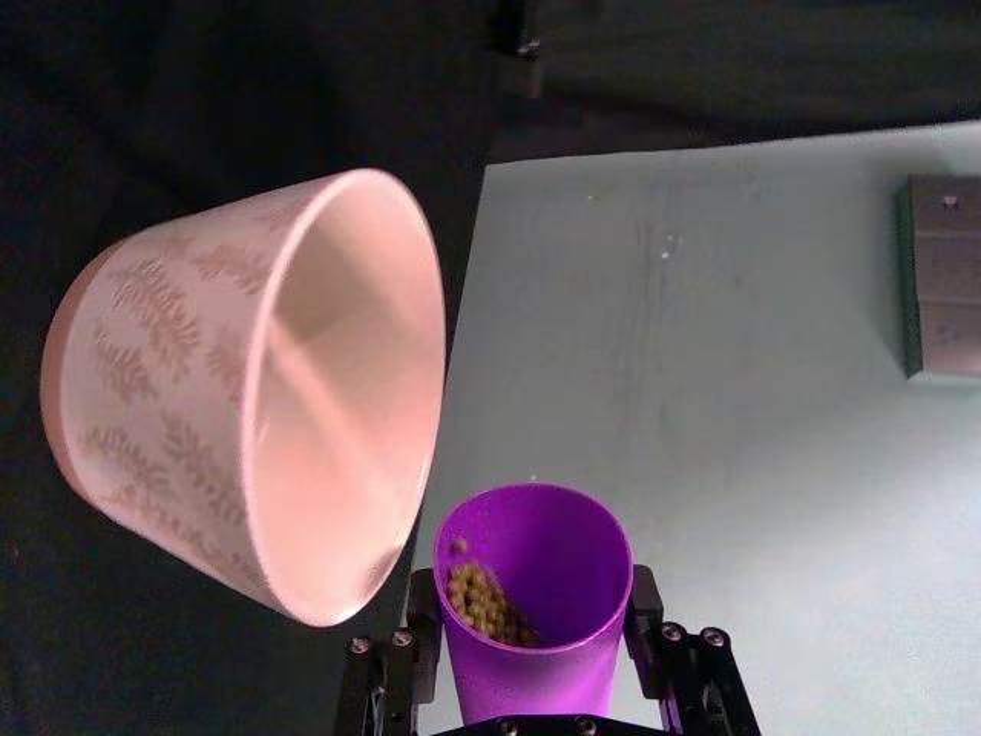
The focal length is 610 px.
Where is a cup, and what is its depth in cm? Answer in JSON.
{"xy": [242, 361], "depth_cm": 12.5}
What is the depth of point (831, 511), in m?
0.68
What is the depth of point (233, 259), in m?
0.13
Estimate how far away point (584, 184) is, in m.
0.87
